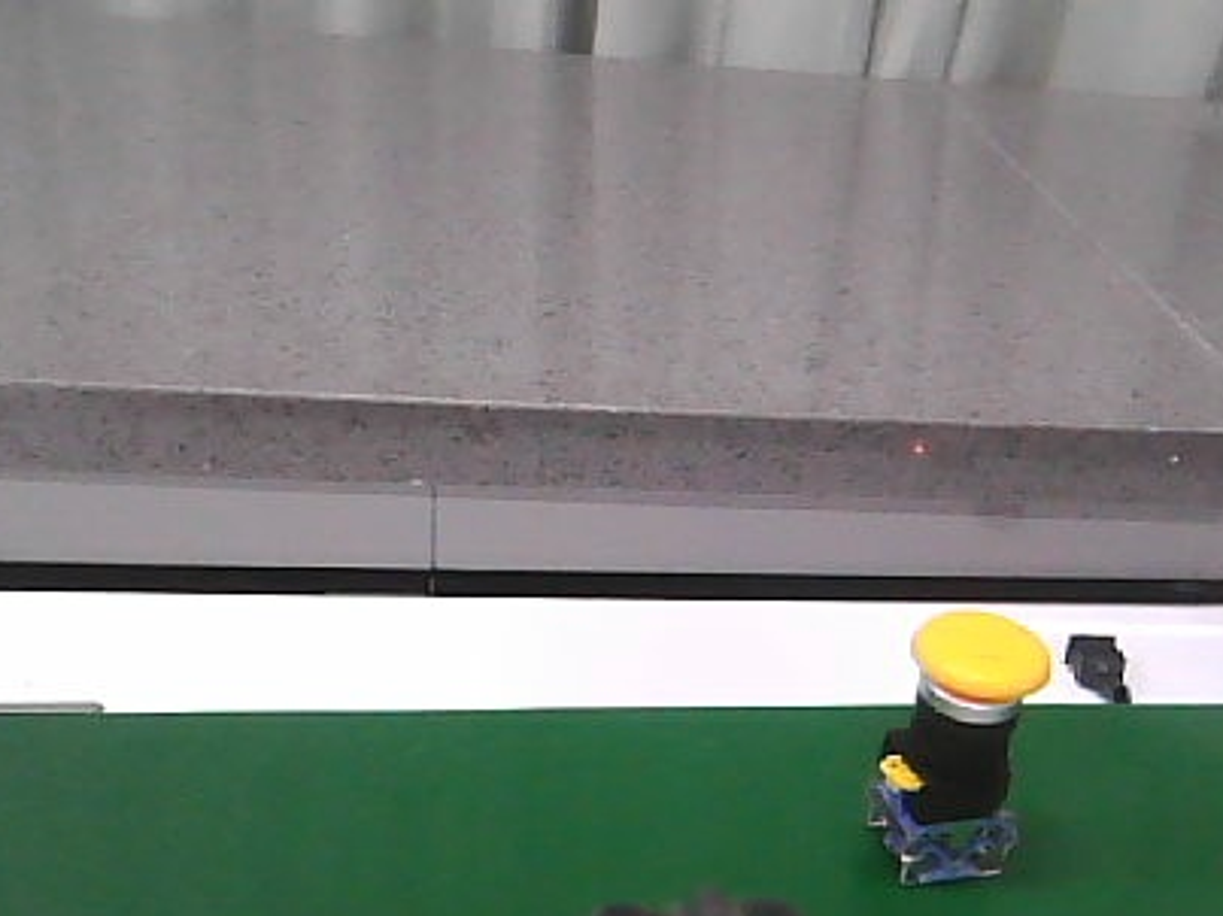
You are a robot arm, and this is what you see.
The breadth of the yellow button at (975, 653) is about 1.4 inches.
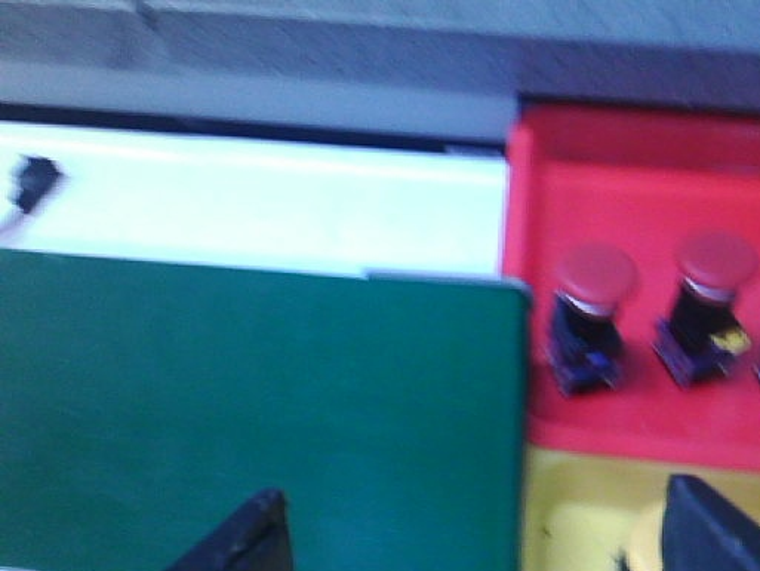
The breadth of the red button at (719, 260) is about 1.4 inches.
